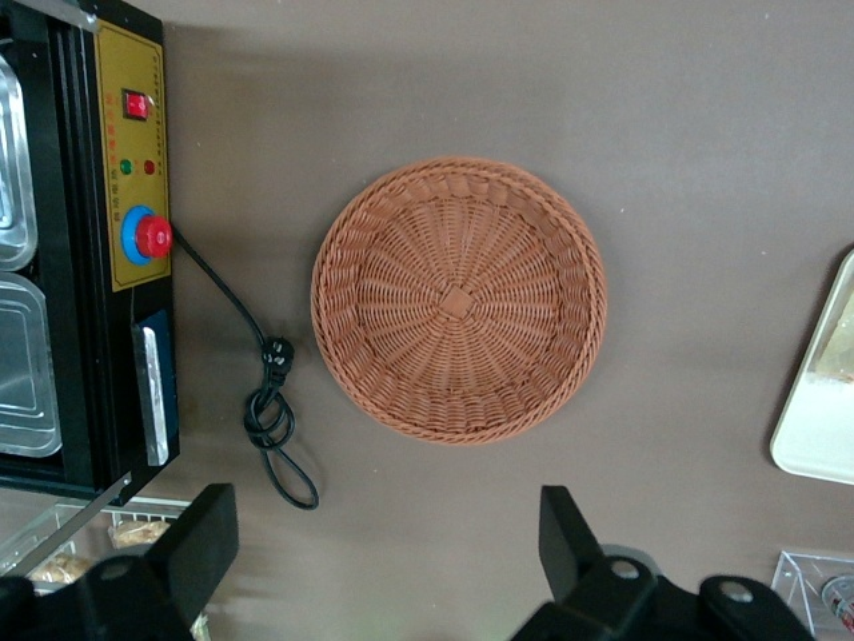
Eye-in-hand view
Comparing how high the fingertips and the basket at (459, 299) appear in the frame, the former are lower.
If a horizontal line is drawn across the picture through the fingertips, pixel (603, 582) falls below it.
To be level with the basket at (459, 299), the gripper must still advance 39 centimeters.
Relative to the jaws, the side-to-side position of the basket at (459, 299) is 4 centimeters to the right.
